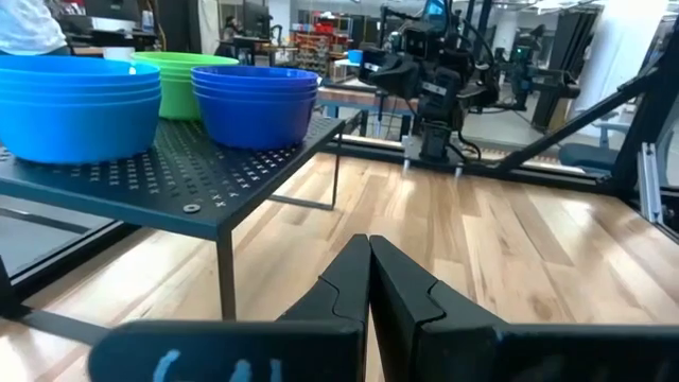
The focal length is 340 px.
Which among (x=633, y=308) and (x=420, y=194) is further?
(x=420, y=194)

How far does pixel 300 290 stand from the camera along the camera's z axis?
1.183 feet

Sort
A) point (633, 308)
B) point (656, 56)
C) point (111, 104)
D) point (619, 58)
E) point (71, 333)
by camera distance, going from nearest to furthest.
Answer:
point (111, 104)
point (71, 333)
point (633, 308)
point (656, 56)
point (619, 58)

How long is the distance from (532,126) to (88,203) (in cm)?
413.1

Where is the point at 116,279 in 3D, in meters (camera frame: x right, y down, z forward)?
(-0.233, 0.088, 0.351)

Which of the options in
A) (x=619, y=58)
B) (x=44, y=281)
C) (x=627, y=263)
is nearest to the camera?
(x=44, y=281)

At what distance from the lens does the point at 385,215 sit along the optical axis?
52.8 cm

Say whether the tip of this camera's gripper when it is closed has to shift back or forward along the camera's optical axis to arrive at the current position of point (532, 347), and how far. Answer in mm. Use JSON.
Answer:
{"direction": "back", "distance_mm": 74}

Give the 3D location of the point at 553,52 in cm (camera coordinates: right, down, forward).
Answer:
(230.6, -154.7, 371.0)

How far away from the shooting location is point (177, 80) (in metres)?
0.371

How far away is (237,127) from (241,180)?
0.071 metres

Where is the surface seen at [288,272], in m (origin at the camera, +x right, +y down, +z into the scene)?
(-0.060, 0.087, 0.386)

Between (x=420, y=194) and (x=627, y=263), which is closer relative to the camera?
(x=627, y=263)

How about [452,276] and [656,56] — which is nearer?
[452,276]

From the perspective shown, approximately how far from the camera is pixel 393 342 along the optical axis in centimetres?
7.7

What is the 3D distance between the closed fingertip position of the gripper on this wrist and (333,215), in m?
0.406

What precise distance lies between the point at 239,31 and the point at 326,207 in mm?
4410

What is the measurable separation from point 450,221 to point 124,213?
0.442 metres

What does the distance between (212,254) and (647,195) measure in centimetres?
72.8

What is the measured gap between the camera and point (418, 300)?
65 mm

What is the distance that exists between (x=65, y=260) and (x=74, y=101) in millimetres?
209

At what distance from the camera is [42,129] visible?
23.3cm

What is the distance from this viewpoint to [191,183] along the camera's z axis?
248 mm

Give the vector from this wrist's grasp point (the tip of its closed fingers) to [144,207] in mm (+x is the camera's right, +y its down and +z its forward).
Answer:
(-130, -11, 98)

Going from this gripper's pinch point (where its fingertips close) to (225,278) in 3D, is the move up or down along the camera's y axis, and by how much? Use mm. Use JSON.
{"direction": "down", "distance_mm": 35}

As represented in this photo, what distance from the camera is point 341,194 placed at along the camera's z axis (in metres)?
0.586

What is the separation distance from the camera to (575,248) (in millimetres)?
481
